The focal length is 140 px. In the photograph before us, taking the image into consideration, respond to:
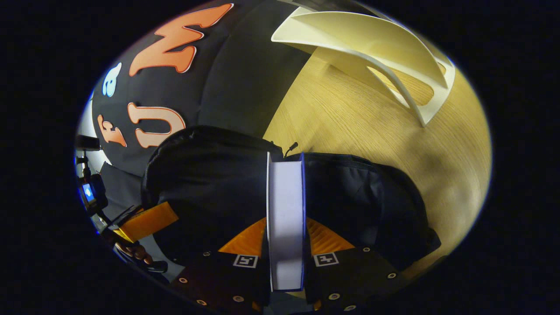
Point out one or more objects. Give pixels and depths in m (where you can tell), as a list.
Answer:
- black schoolbag [206,175]
- blue-covered book [285,218]: 0.110 m

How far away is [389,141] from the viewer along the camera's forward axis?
0.148m

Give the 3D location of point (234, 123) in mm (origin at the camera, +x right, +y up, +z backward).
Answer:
(-208, 194, -587)

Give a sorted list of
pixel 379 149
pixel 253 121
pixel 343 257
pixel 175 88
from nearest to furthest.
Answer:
pixel 343 257 < pixel 379 149 < pixel 175 88 < pixel 253 121

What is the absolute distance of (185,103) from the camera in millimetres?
404

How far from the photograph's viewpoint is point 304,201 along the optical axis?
11.3cm

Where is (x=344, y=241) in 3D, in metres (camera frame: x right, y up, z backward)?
(0.049, -0.070, -0.084)

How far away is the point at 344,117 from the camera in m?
0.228

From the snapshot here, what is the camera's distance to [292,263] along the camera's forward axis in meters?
0.095

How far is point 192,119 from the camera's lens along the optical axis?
1.572 feet

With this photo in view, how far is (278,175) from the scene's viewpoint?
122 millimetres

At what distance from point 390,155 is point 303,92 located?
1.112 feet

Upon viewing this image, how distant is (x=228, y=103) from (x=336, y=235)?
567 millimetres

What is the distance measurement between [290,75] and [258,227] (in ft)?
1.809

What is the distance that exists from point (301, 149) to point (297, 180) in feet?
0.794

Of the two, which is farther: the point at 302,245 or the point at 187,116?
the point at 187,116

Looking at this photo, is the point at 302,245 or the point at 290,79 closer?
the point at 302,245

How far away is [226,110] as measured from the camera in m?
0.507
